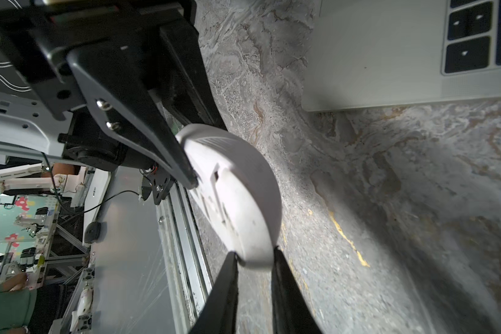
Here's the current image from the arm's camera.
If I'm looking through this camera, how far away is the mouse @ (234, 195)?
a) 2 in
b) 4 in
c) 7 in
b) 4 in
